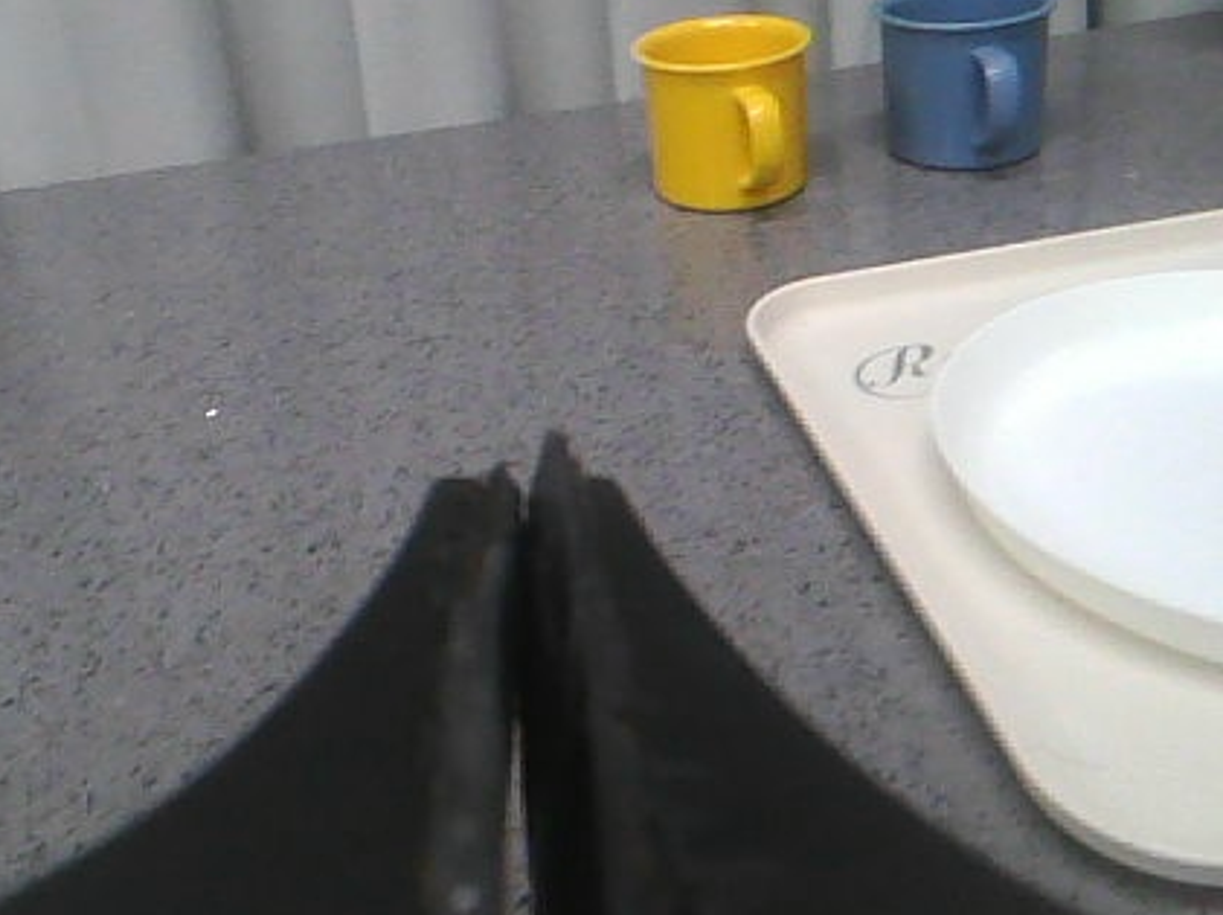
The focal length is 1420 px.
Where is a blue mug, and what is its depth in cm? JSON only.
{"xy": [965, 42], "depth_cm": 60.7}
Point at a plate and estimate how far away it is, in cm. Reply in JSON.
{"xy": [1209, 451], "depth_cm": 41.1}
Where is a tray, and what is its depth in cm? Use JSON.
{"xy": [1204, 771], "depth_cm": 30.5}
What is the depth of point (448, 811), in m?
0.067
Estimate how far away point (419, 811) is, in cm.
6.6
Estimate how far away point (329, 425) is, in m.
0.489
